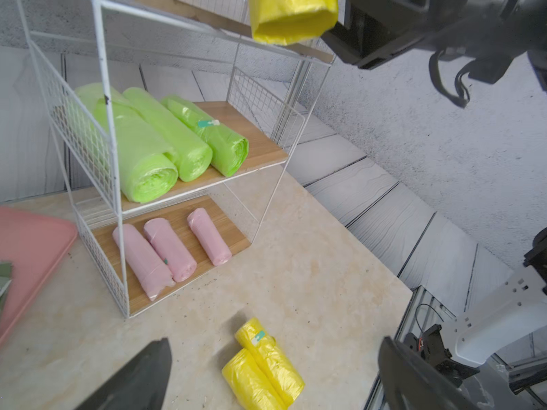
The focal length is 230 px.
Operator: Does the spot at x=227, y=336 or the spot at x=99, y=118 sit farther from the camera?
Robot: the spot at x=227, y=336
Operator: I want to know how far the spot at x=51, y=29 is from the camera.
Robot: 368 mm
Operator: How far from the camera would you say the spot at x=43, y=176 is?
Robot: 458 mm
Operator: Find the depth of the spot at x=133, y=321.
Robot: 372 mm
